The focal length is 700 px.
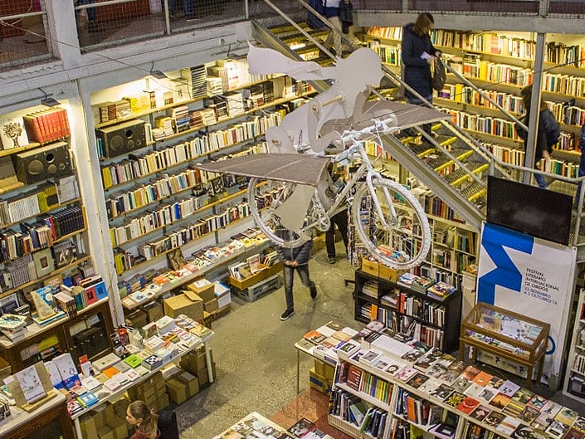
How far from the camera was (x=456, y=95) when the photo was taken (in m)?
10.4

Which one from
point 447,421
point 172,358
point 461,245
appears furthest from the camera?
point 461,245

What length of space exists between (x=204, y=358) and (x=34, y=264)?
2199 millimetres

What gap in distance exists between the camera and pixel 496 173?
8.25 m

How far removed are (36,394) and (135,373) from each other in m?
1.02

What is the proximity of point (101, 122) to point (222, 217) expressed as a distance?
7.61 feet

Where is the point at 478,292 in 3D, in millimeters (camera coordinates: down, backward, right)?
(853, -8047, 2171)

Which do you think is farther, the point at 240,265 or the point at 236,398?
the point at 240,265

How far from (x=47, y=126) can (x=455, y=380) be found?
16.5 feet

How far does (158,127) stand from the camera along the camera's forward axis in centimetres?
905

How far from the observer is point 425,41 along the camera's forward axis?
768cm

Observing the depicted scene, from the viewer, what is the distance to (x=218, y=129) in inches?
387

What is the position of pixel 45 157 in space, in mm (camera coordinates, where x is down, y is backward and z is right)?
(-673, -7753, -2668)

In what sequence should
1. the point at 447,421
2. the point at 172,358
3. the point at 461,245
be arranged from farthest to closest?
the point at 461,245
the point at 172,358
the point at 447,421

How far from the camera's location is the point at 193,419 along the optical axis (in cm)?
762

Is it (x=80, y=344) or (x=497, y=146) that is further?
(x=497, y=146)

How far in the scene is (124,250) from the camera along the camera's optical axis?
9056mm

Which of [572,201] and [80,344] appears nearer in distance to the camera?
[572,201]

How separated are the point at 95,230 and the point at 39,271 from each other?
78 centimetres

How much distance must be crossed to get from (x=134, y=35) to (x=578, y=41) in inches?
226

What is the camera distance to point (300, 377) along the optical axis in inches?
318

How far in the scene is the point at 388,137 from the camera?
7.93 metres

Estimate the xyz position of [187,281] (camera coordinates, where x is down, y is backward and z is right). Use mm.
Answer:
(837, -9500, -1399)
